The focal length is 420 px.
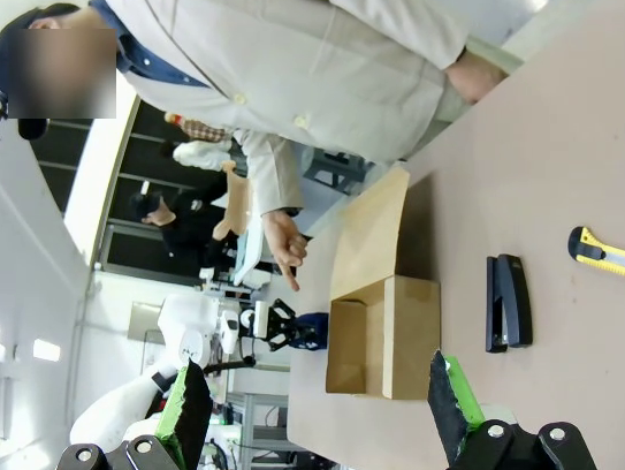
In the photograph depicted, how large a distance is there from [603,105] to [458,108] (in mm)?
369

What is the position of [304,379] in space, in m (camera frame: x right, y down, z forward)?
(-0.022, 0.396, 1.110)

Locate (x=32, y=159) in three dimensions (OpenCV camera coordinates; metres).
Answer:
(-2.240, -0.616, 2.821)

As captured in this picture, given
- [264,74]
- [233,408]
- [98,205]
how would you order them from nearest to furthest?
[264,74] → [233,408] → [98,205]

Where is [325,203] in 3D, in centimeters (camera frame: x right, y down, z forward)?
(11.2, -28.0, 371.8)

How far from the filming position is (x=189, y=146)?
5329mm

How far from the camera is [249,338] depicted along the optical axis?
92.4cm

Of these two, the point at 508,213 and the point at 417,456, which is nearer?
the point at 508,213

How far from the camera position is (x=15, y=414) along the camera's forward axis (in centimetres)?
263.2

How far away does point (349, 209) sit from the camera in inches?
33.83

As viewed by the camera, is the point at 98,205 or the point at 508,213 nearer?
the point at 508,213

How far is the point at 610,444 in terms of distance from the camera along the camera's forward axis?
30.2 cm

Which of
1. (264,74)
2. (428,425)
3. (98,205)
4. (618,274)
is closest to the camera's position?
(618,274)

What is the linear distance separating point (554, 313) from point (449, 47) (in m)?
0.42

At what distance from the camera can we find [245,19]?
584 mm

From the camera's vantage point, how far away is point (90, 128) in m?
5.82

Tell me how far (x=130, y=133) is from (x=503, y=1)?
614.7 centimetres

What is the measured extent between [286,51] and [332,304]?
47.2cm

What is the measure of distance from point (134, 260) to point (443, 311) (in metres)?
6.00

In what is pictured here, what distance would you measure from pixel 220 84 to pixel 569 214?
567mm

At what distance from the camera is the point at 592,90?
395mm

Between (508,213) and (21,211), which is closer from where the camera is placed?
(508,213)

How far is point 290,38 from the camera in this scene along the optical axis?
61.1cm
